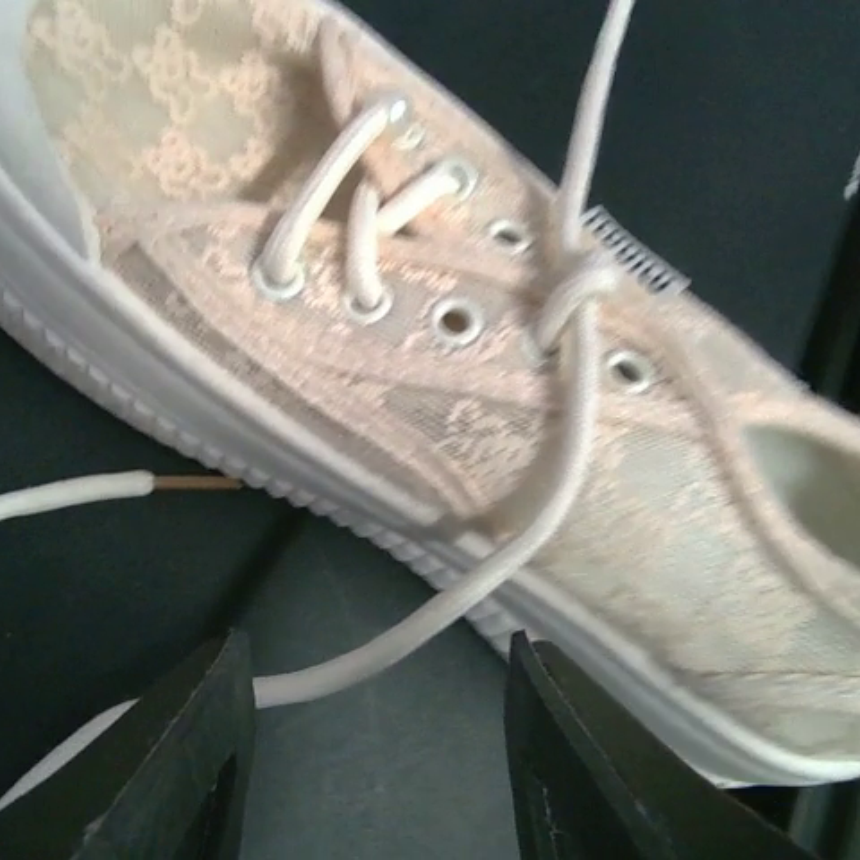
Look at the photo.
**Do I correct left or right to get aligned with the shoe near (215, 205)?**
left

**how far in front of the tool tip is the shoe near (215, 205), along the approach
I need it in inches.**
1.9

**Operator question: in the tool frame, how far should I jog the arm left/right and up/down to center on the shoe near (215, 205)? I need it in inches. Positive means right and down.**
(-1.1, -2.2)

